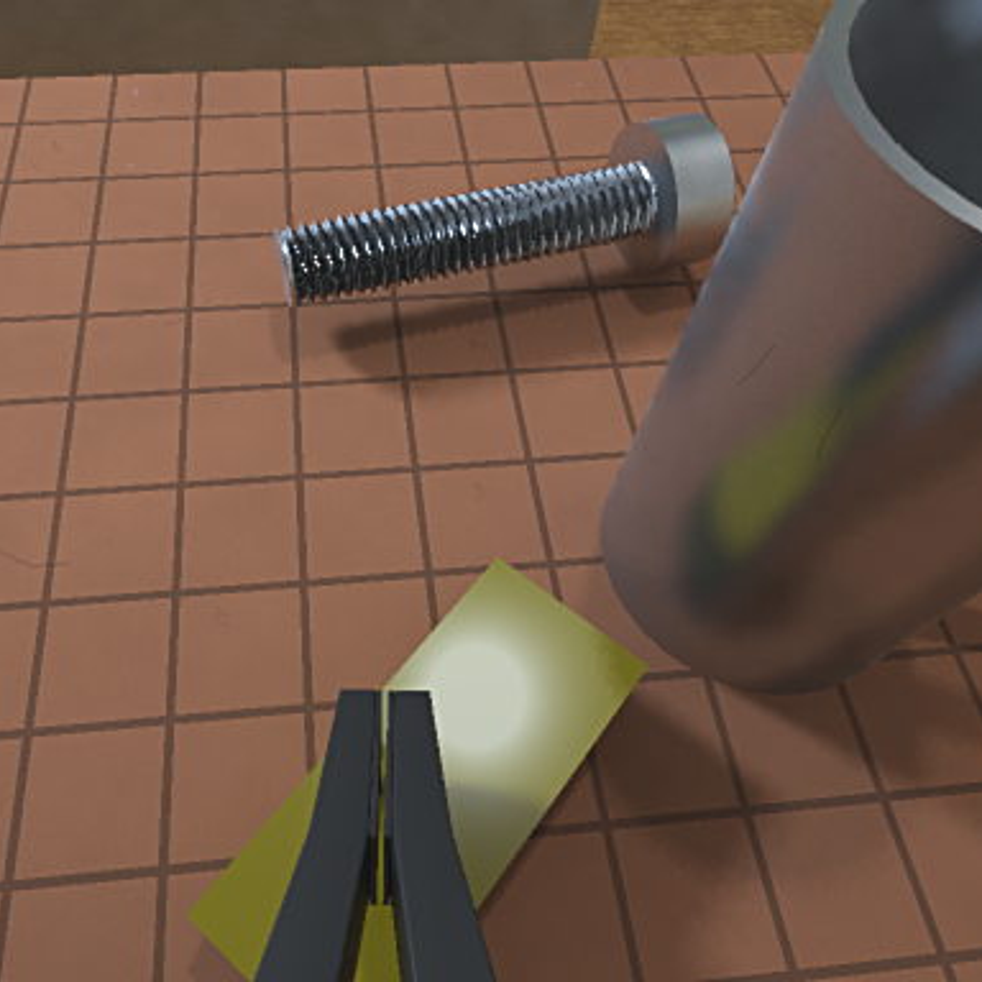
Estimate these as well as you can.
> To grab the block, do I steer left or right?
right
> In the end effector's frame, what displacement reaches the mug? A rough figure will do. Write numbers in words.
right by six centimetres, up by six centimetres, back by one centimetre
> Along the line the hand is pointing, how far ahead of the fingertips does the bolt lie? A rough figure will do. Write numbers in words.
eleven centimetres
